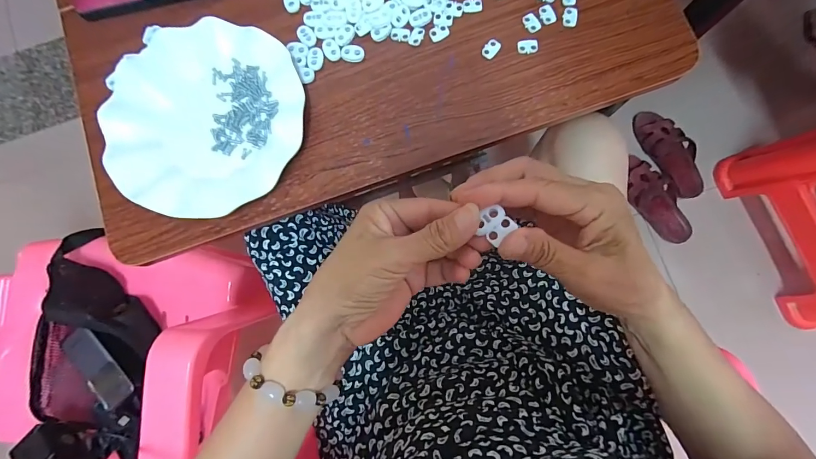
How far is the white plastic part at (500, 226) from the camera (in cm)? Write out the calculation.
Edges: (480, 210), (505, 237)
Actual span ≈ 2.2 cm
Span in the image = √((505 − 480)² + (237 − 210)²) = 37 px
Focal length ≈ 360 px
Depth = focal length × actual span / span in the image = 360 × 2.2 / 37 = 21.4 cm
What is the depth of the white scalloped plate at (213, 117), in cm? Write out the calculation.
Edges: (96, 113), (304, 113)
Actual span ≈ 19.7 cm
Span in the image = 304 − 96 = 208 px
Depth = focal length × actual span / span in the image = 360 × 19.7 / 208 = 34.1 cm
